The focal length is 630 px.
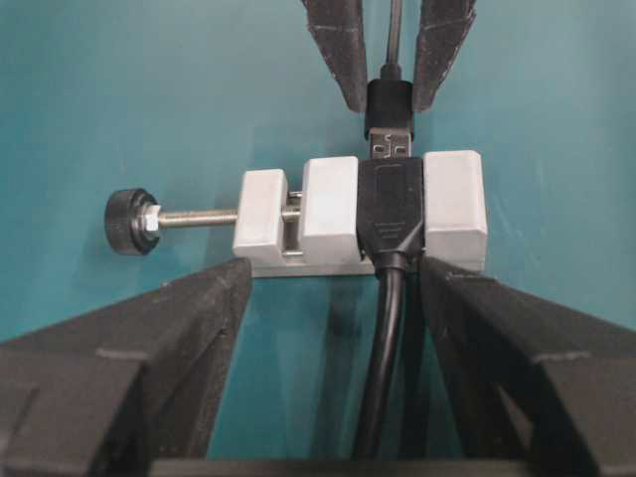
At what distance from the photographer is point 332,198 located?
6.28 inches

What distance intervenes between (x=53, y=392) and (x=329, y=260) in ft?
0.286

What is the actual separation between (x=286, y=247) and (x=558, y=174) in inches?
3.13

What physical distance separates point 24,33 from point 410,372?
0.681 ft

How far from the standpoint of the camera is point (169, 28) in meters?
0.241

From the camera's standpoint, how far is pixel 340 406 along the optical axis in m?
0.155

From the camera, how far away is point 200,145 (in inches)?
8.17

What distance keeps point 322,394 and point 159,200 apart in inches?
3.23

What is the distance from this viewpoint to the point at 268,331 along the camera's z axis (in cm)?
16.9

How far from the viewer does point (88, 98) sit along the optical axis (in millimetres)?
229

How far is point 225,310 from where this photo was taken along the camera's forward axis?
0.142 metres

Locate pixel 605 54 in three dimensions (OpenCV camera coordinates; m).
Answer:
(0.094, -0.057, 0.197)

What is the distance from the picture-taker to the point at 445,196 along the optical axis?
0.152 m

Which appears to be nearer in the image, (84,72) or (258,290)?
(258,290)

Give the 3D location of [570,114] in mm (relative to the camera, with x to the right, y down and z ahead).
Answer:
(79, -36, 187)

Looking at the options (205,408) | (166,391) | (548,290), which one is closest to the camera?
(166,391)

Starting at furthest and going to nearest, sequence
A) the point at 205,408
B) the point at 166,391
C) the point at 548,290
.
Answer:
the point at 548,290, the point at 205,408, the point at 166,391

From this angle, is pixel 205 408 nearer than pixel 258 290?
Yes

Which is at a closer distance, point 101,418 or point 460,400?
point 101,418

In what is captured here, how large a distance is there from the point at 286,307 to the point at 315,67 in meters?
0.090

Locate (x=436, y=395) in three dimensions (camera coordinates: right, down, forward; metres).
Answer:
(0.031, 0.039, 0.152)

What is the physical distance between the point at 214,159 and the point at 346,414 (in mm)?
93

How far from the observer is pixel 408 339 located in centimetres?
16.1
